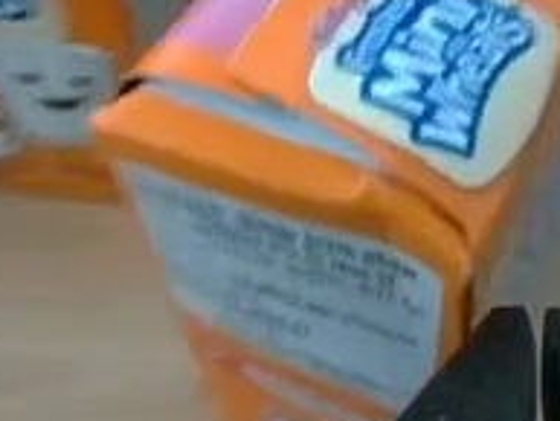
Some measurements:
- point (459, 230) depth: 8.6 cm
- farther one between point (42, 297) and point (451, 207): point (42, 297)
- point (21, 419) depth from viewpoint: 20.4 cm
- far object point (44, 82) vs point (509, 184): point (44, 82)
